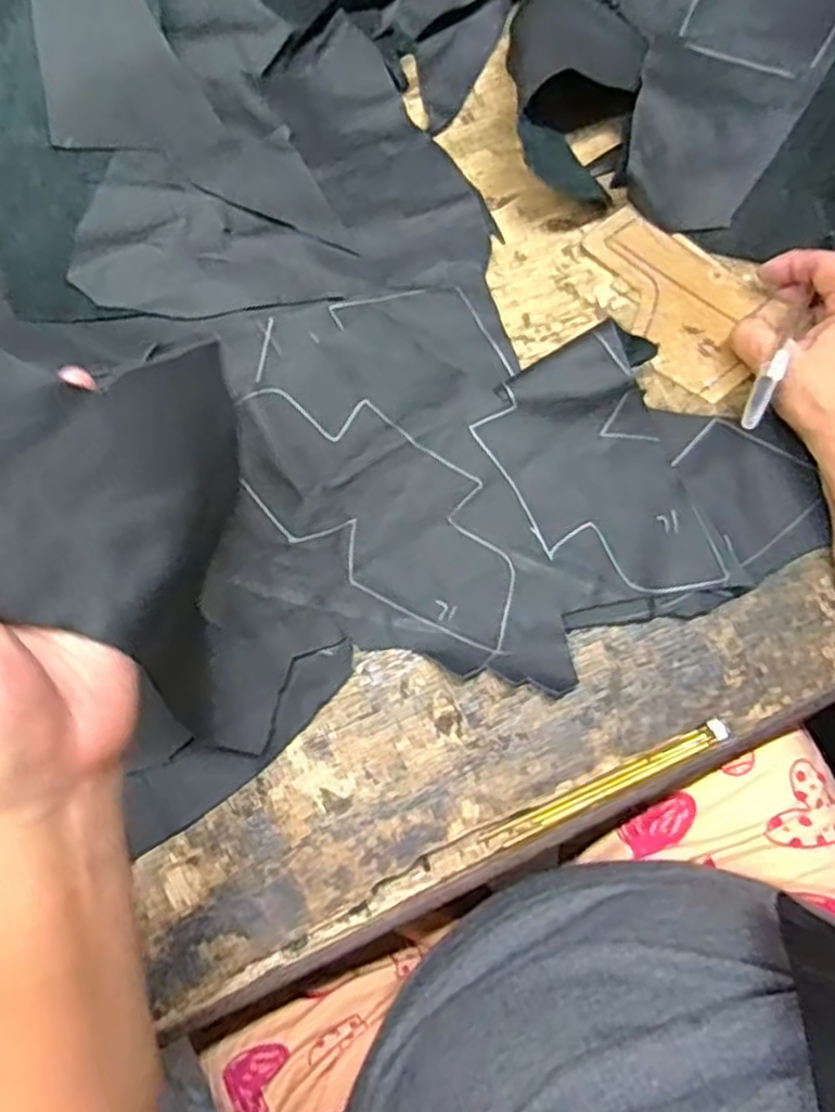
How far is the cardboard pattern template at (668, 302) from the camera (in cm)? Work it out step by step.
Edges: (585, 235), (752, 312)
Physical size parallel to the image plane: about 10.8 cm
Size in the image = sqrt((752 - 585)^2 + (312 - 235)^2) = 184 px
Focal length: about 780 px
Distance from the camera = focal length * physical size / size in the image = 780 * 10.8 / 184 = 45.8 cm
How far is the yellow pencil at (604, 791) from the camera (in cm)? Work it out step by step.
Edges: (485, 846), (728, 729)
Physical size parallel to the image plane: about 14.0 cm
Size in the image = sqrt((728 - 485)^2 + (846 - 729)^2) = 270 px
Distance from the camera = focal length * physical size / size in the image = 780 * 14.0 / 270 = 40.4 cm
